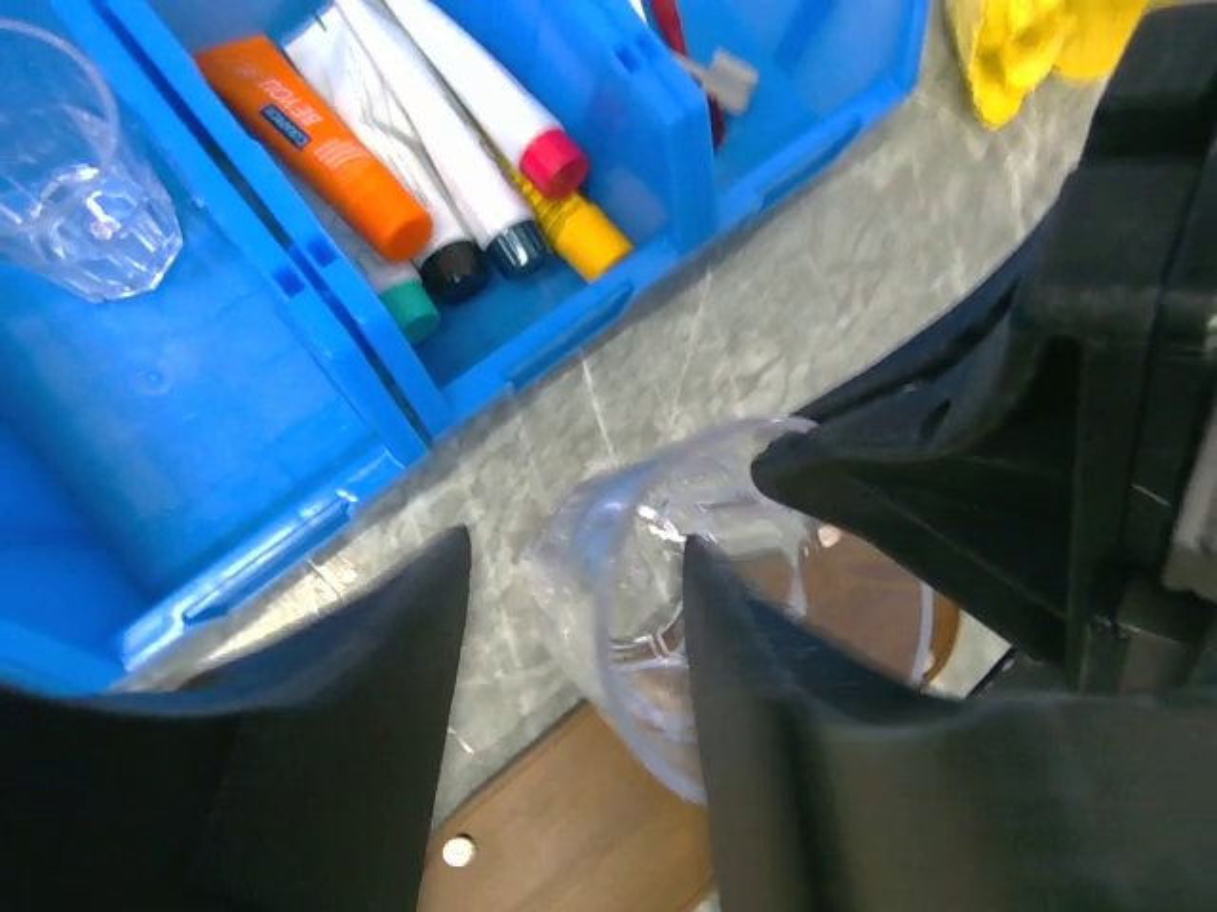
[request] Where along the depth axis is the orange tube, counting from the camera? (in cm)
[reply] That's 34.5 cm.
[request] I'm about to grab the orange tube. How wide is it? (in cm)
[reply] Something like 2.9 cm.
